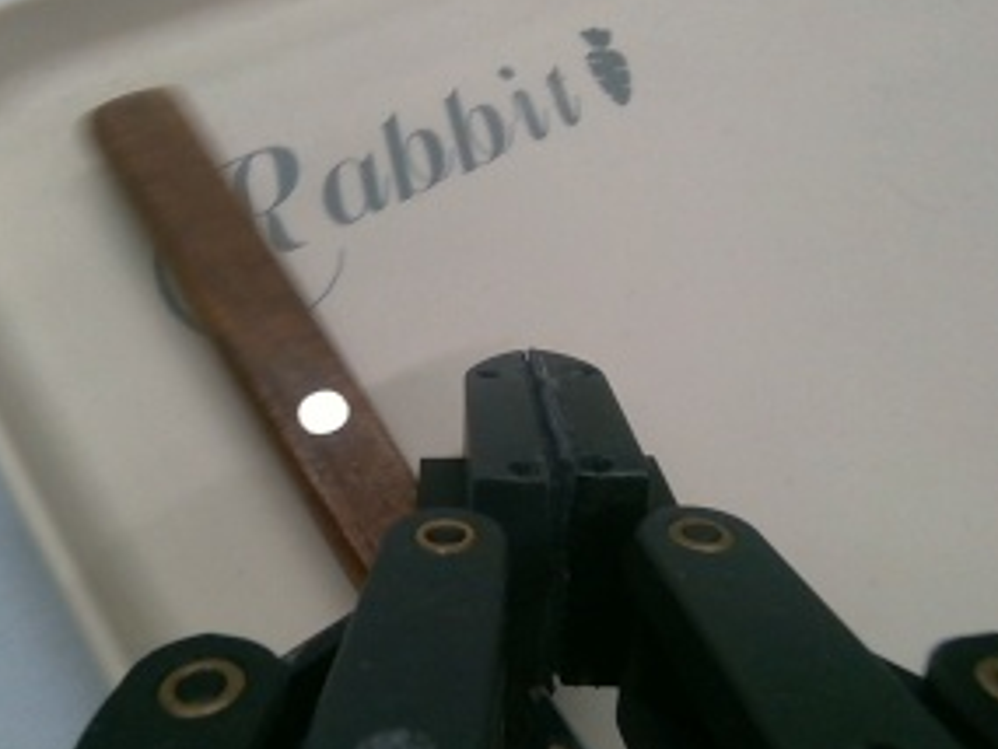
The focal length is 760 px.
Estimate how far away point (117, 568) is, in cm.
9.8
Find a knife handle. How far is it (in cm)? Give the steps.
Pixel: (250, 316)
Endpoints: (222, 348), (303, 299)
Span in the image = sqrt((303 - 222)^2 + (348 - 299)^2) = 95 px
Physical span ≈ 1.4 cm
Distance = focal length * physical span / span in the image = 760 * 1.4 / 95 = 11.2 cm
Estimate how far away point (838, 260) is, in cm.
14.0
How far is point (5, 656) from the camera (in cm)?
9.5
